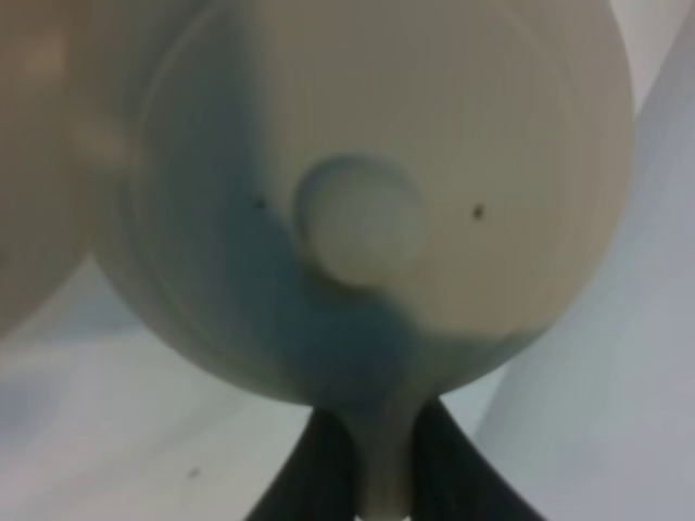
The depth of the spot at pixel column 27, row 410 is 174 mm.
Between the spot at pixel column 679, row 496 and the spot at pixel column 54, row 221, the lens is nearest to the spot at pixel column 54, row 221.
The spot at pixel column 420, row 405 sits 111 mm from the camera.
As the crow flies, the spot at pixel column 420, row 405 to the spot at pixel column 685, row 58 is 370 mm.
